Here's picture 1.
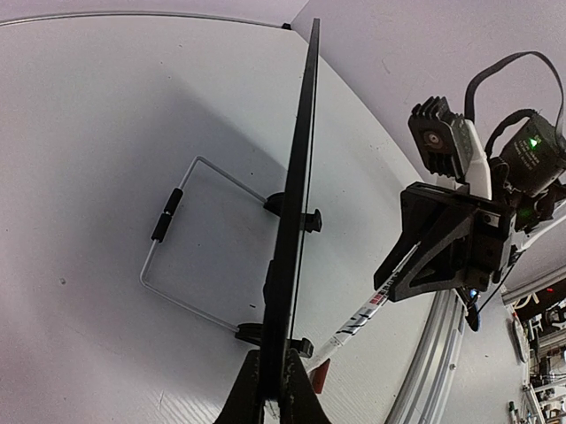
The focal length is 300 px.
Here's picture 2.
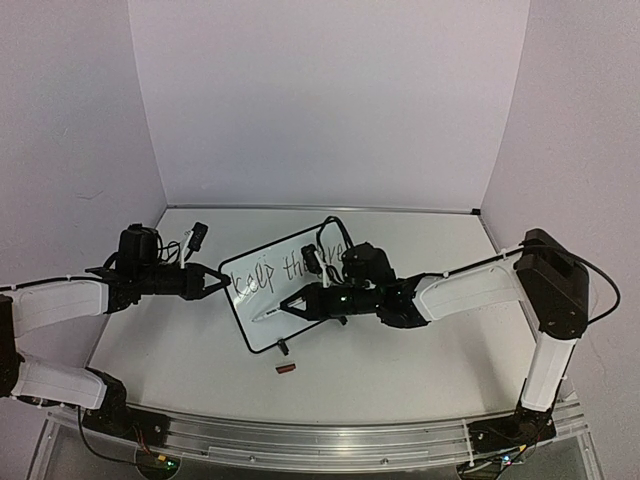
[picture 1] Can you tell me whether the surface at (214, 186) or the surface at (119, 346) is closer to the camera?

The surface at (119, 346).

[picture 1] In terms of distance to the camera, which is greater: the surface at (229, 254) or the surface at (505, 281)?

The surface at (505, 281) is deeper.

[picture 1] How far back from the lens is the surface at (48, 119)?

Close to 9.1 inches.

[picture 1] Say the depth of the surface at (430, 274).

It's about 8.0 inches away.

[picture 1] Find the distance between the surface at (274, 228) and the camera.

Roughly 13.5 inches.

